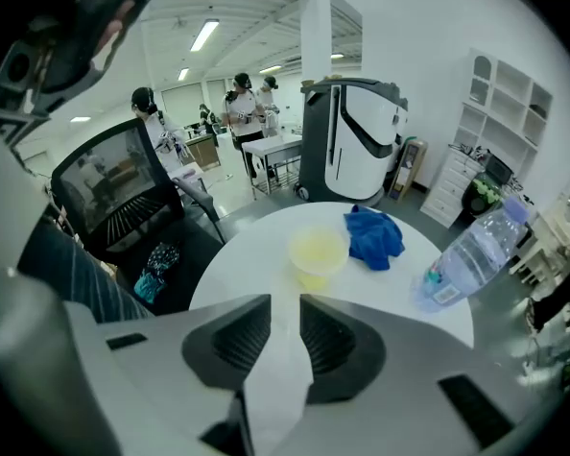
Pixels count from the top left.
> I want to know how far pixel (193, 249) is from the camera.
The camera is 52.0 centimeters from pixel (193, 249).
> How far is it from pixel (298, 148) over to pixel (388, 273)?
Roughly 153.5 centimeters.
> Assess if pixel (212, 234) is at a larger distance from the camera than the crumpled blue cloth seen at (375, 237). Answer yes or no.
yes
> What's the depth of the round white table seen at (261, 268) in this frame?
Roughly 23.7 centimeters from the viewpoint.
